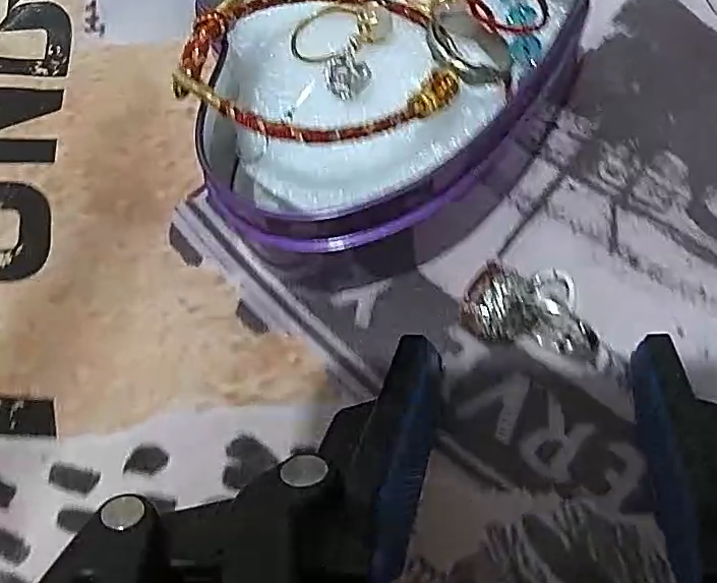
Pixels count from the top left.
range to the spot at x=128, y=380	129 mm
distance from camera to the spot at x=488, y=70	127 mm
which farther the spot at x=346, y=233 vs the spot at x=152, y=28	The spot at x=152, y=28
farther object (the spot at x=176, y=14 | the spot at x=617, y=175)	The spot at x=176, y=14
the spot at x=102, y=474 distance to camera	117 mm
